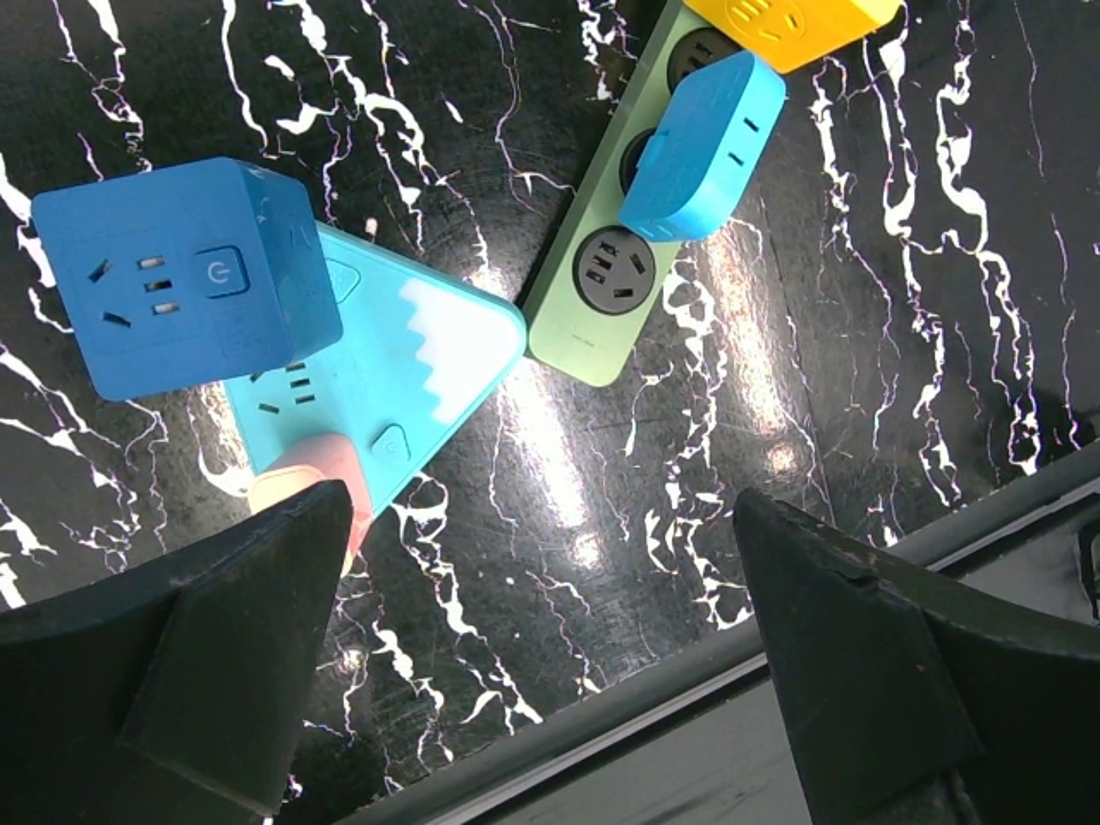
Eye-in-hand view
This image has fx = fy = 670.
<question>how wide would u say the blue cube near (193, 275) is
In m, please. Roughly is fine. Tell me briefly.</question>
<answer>The blue cube near (193, 275): about 0.08 m.</answer>
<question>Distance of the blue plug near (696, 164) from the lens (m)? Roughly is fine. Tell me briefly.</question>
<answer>Its depth is about 0.23 m.</answer>
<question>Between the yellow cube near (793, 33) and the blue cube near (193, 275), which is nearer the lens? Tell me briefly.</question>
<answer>The blue cube sits closer.</answer>
